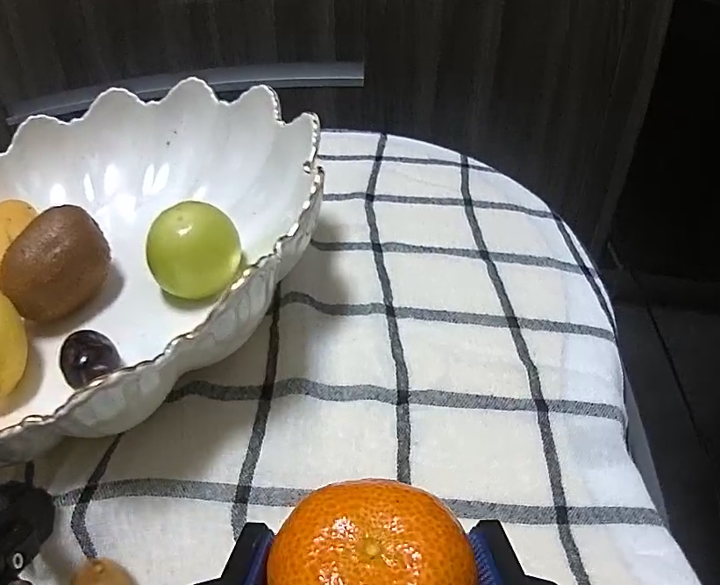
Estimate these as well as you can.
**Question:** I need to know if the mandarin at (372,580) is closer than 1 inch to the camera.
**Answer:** Nope.

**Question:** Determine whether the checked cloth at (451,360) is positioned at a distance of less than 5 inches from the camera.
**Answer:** Nope.

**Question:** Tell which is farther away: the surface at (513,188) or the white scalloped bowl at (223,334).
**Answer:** The surface at (513,188).

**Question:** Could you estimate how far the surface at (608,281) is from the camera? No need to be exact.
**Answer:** 32 inches.

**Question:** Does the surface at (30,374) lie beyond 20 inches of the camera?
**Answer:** Nope.

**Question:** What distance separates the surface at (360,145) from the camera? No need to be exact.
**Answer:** 16 inches.

